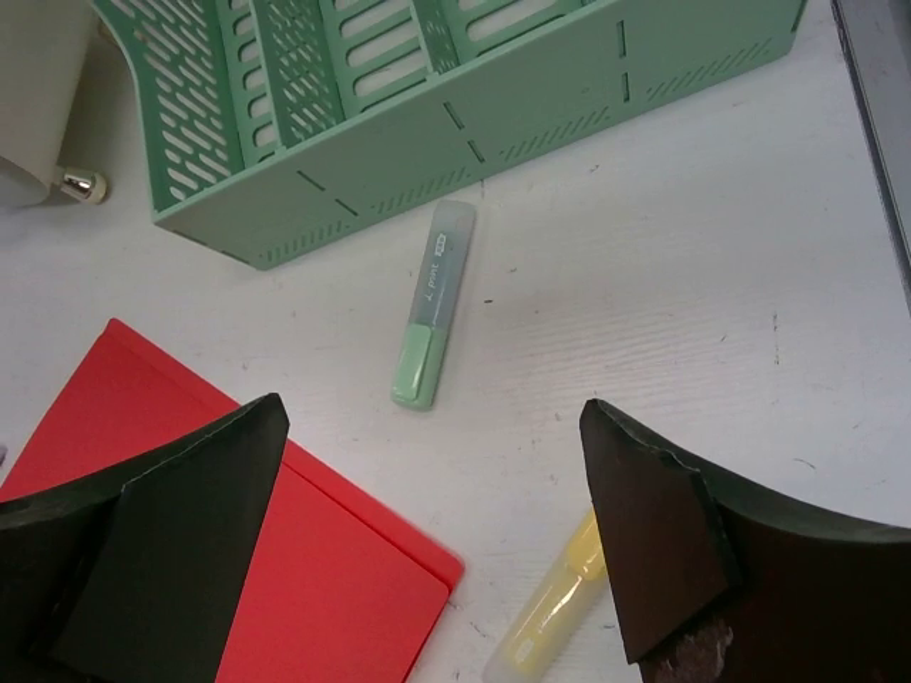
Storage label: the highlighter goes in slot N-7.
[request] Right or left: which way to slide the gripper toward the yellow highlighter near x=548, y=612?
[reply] right
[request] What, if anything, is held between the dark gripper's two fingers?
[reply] Nothing
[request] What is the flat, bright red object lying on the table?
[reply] It looks like a red folder or binder.
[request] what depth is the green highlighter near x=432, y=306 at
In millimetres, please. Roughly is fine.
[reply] 305
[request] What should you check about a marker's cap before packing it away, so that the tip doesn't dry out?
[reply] That it's pushed on firmly
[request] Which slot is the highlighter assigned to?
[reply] N-7
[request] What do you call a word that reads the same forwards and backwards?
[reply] A palindrome
